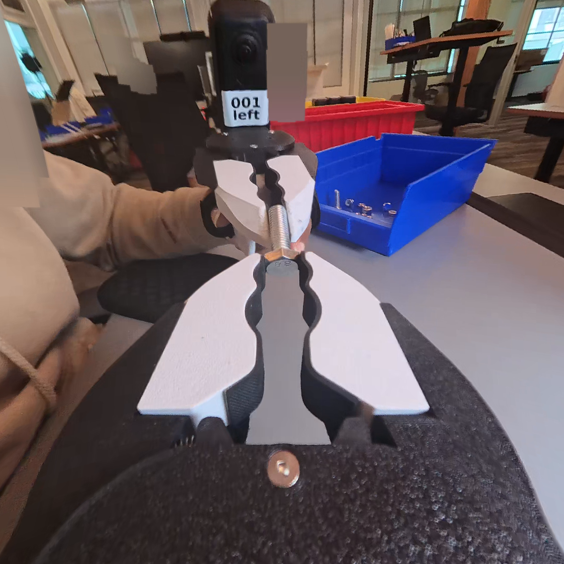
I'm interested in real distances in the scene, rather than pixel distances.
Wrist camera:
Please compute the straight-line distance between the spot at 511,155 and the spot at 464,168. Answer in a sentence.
The distance is about 4037 mm.
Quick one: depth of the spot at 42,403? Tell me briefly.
Approximately 223 mm.
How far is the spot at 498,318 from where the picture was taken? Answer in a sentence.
It's 274 mm away.
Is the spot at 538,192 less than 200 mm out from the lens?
no
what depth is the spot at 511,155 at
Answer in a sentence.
It's 3269 mm away.
